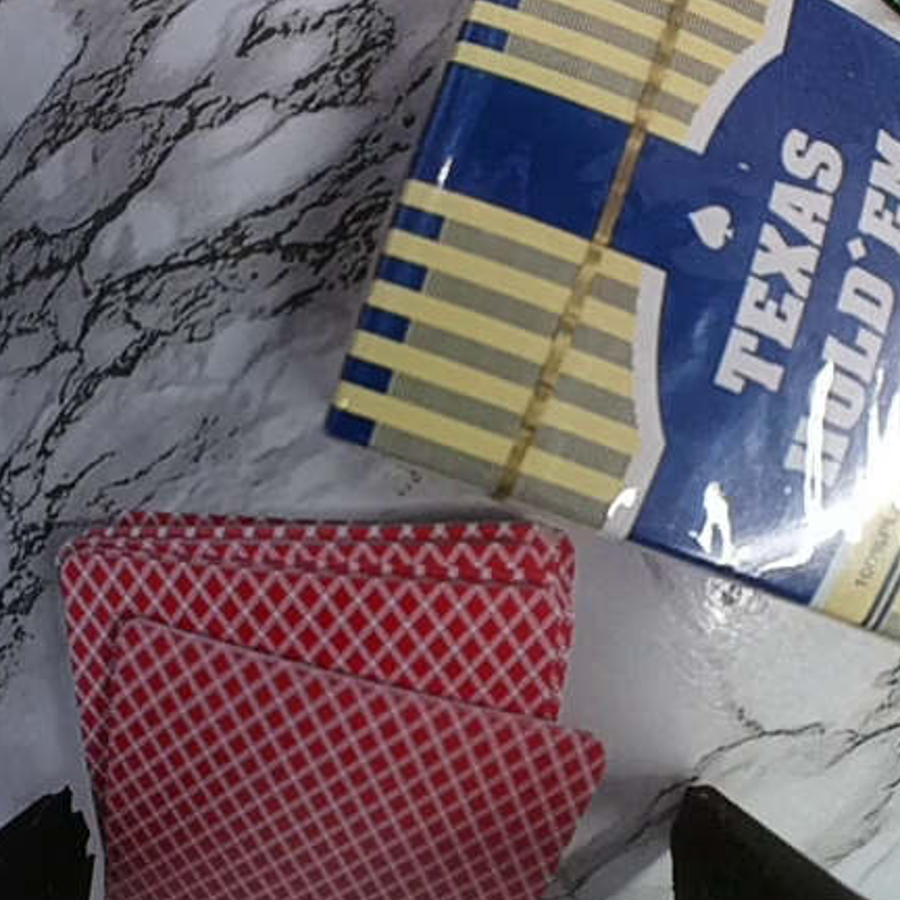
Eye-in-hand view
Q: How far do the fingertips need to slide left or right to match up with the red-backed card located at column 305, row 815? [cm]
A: 1.0 cm to the left
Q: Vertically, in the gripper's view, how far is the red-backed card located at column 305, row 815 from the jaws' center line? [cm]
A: 0.5 cm up
